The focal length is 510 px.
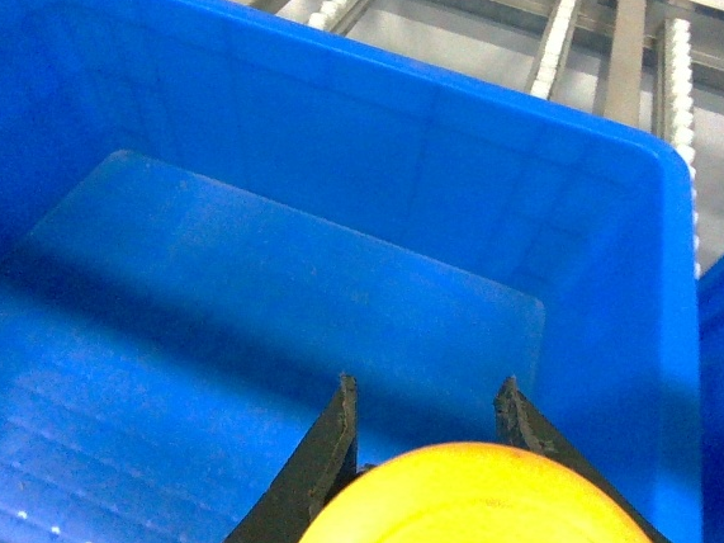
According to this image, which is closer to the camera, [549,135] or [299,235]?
[549,135]

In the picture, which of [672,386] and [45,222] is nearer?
[672,386]

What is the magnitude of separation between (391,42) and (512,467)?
2.785 ft

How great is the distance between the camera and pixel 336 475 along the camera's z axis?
0.074 metres

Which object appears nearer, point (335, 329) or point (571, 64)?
point (335, 329)

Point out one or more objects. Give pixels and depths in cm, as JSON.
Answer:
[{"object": "yellow button", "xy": [477, 518], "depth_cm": 5.9}]

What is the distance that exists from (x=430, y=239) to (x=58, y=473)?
290mm

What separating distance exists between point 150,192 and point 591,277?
1.143 feet

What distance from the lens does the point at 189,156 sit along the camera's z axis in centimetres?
43.1

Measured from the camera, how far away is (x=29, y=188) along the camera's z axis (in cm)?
39.2

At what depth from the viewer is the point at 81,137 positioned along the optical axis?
419mm

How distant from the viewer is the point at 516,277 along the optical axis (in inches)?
15.40

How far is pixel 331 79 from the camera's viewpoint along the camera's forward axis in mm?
317

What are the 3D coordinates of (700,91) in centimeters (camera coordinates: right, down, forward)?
(52.8, -28.1, 78.3)

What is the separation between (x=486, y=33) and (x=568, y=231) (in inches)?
25.52

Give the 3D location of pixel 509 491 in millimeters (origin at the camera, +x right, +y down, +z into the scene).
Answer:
(19, 29, 66)

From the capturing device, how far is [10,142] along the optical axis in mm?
364

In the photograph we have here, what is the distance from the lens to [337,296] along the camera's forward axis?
389mm
